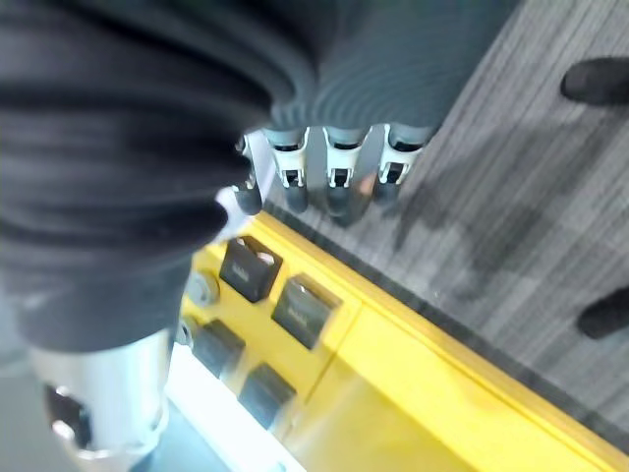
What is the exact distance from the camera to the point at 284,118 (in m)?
0.08

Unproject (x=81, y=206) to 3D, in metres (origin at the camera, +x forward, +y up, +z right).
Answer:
(0.050, 0.007, -0.035)

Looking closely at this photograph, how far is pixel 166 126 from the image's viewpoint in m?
0.05

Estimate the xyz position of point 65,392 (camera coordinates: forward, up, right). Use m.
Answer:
(0.076, -0.035, -0.057)

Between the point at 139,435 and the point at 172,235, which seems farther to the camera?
the point at 139,435

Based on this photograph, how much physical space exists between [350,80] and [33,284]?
76 millimetres

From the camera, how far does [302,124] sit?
0.09 m

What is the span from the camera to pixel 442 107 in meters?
0.10

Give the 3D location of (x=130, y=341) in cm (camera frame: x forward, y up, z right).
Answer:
(6.9, -2.0, -3.8)

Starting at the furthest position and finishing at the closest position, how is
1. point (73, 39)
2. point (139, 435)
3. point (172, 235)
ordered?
point (139, 435) → point (172, 235) → point (73, 39)

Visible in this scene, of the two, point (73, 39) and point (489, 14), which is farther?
point (489, 14)

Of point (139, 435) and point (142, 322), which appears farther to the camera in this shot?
point (139, 435)

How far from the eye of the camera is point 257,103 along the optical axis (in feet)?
0.19

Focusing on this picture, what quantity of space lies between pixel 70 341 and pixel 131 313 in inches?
0.51

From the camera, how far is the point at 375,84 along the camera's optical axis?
76mm

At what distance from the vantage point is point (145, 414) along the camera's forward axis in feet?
0.29

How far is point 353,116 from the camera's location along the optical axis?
0.09 meters

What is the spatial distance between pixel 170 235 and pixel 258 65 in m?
0.04

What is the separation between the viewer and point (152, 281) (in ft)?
0.21

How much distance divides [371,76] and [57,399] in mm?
111

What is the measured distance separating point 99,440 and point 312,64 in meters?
0.11

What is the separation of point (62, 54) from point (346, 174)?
0.498 feet

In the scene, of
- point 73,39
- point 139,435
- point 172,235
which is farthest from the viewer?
point 139,435
